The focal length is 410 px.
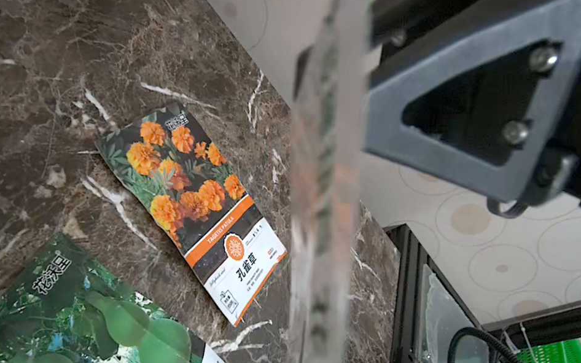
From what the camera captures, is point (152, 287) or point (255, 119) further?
point (255, 119)

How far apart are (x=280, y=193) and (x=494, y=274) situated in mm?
450

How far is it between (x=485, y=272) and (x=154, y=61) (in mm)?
605

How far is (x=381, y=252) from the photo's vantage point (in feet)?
1.928

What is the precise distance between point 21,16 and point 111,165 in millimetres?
120

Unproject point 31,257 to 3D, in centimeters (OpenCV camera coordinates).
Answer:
(-16.0, 4.5, 25.3)

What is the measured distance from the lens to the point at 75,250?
27.2 centimetres

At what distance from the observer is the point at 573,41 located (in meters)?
0.121

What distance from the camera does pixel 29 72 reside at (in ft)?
1.002

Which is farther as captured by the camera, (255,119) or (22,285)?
(255,119)

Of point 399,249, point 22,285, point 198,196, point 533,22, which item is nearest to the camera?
point 533,22

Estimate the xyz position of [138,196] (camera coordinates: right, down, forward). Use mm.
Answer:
(-117, 12, 321)

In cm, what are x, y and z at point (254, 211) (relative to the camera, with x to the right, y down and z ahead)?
(-3.6, 3.0, 41.3)

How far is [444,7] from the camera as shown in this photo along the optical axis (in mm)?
142

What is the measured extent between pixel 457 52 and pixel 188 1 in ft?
1.413

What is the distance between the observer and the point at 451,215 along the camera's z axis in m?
0.658

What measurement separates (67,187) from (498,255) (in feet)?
2.097

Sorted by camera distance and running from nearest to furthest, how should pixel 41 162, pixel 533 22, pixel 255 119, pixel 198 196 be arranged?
1. pixel 533 22
2. pixel 41 162
3. pixel 198 196
4. pixel 255 119

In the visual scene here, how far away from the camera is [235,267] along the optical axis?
0.365 metres

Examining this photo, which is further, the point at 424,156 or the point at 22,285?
the point at 22,285

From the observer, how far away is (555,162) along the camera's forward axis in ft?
0.452

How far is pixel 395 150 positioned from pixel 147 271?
0.245 metres

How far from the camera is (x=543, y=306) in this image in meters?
0.701
